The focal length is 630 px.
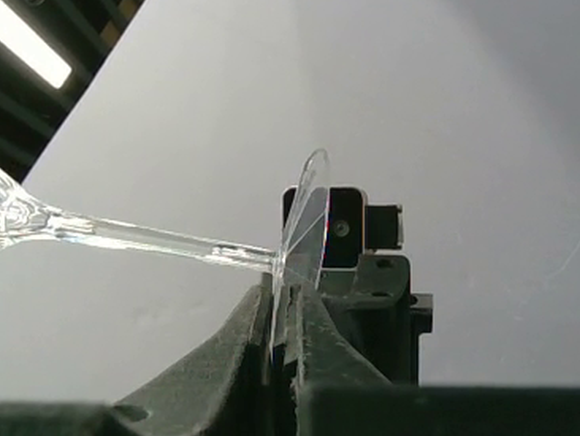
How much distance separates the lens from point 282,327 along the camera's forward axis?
0.371 ft

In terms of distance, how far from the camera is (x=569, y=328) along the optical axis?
68.5 cm

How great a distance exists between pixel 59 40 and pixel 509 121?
241.2 centimetres

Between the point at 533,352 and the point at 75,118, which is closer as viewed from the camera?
the point at 533,352

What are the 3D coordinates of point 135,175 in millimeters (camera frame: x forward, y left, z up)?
(774, 189, 52)

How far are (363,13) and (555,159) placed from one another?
11.50 inches

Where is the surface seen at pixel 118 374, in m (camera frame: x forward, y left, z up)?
(0.737, 0.202, -0.185)

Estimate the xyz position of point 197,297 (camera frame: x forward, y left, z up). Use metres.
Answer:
(0.742, 0.109, -0.094)

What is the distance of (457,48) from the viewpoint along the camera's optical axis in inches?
29.65

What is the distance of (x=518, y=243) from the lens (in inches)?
27.81

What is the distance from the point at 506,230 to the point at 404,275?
0.496 metres

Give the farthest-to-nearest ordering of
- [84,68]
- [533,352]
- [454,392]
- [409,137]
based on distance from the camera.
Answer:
[84,68]
[409,137]
[533,352]
[454,392]

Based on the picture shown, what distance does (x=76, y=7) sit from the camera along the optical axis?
105.79 inches

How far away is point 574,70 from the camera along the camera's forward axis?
0.733 m

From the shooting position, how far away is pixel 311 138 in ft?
2.477

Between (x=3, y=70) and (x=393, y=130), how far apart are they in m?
2.204

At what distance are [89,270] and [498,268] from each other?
486 mm

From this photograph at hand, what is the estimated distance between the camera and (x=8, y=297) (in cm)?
77.2

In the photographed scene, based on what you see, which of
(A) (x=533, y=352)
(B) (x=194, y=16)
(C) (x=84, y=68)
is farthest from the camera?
(C) (x=84, y=68)

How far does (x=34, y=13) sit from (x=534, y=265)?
7.749ft

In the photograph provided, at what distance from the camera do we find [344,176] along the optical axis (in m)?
0.742

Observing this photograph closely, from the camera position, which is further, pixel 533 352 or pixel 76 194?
pixel 76 194
